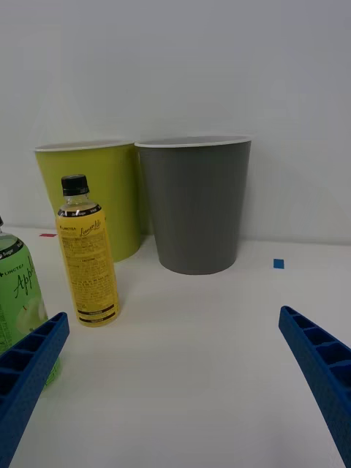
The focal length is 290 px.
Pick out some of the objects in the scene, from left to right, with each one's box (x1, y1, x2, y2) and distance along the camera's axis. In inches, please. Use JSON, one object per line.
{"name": "green bottle", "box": [0, 217, 60, 386], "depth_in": 10.7}
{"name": "yellow-green bin", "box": [35, 140, 140, 261], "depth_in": 19.6}
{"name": "yellow bottle", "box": [56, 175, 120, 327], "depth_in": 13.6}
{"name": "gray bin", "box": [135, 137, 251, 274], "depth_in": 17.4}

